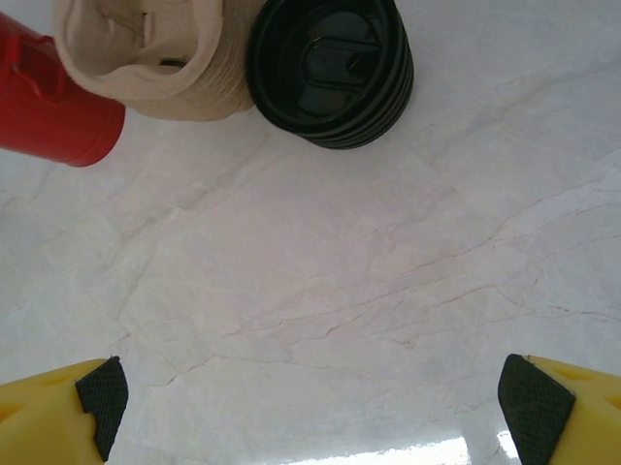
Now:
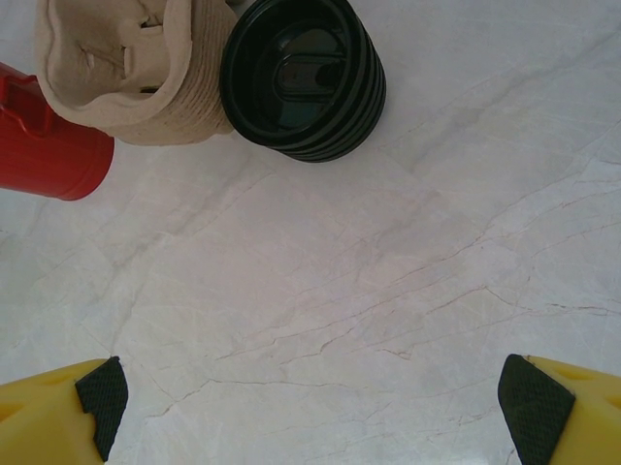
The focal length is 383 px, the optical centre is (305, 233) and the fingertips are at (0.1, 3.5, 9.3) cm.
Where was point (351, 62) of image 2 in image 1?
[386, 54]
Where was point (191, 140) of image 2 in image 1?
[210, 118]
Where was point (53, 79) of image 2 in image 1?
[72, 44]
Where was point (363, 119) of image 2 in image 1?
[390, 111]
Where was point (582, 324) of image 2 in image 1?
[583, 328]
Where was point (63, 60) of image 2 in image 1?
[83, 24]
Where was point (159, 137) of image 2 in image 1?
[178, 112]
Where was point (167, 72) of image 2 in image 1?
[194, 47]
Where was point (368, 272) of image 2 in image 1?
[379, 263]
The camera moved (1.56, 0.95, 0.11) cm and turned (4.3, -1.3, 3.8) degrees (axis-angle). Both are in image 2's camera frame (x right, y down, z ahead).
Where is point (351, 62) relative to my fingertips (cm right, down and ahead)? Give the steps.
Same point in image 1: (386, 54)
Lens distortion: small
Corrected for the turn = (386, 54) rotated by (-4.3, 1.3, -3.8) degrees = (382, 82)
Parallax in x = 382 - 351 = 31 px
Pixels from centre = 382 - 305 = 77 px
Depth = (focal length · move right - pixels from centre · move ahead) / parallax = (383 · 1.56 - 77 · 0.11) / 31 = (597.48 - 8.47) / 31 = 589.01 / 31 = 19.0 cm
Right of the camera = (x - centre x) · depth / focal length = (351 - 305) · 19.0 / 383 = 2.3 cm
Down from the camera = (y - centre y) · depth / focal length = (62 - 233) · 19.0 / 383 = -8.5 cm
Offset = (right, down, depth) - fingertips = (2.3, -8.5, 19.0) - (0.1, 3.5, 9.3) = (2.2, -12.0, 9.7) cm
Would closing now pinch that exact spot? no
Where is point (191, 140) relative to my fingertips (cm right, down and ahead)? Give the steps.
Same point in image 1: (210, 118)
Lens distortion: small
Corrected for the turn = (210, 118) rotated by (-4.3, 1.3, -3.8) degrees = (215, 155)
Parallax in x = 215 - 191 = 24 px
Pixels from centre = 215 - 305 = -90 px
Depth = (focal length · move right - pixels from centre · move ahead) / parallax = (383 · 1.56 - (-90) · 0.11) / 24 = (597.48 - (-9.9)) / 24 = 607.38 / 24 = 25.3 cm
Right of the camera = (x - centre x) · depth / focal length = (191 - 305) · 25.3 / 383 = -7.5 cm
Down from the camera = (y - centre y) · depth / focal length = (140 - 233) · 25.3 / 383 = -6.1 cm
Offset = (right, down, depth) - fingertips = (-7.5, -6.1, 25.3) - (0.1, 3.5, 9.3) = (-7.6, -9.6, 16.0) cm
Would closing now pinch that exact spot? no
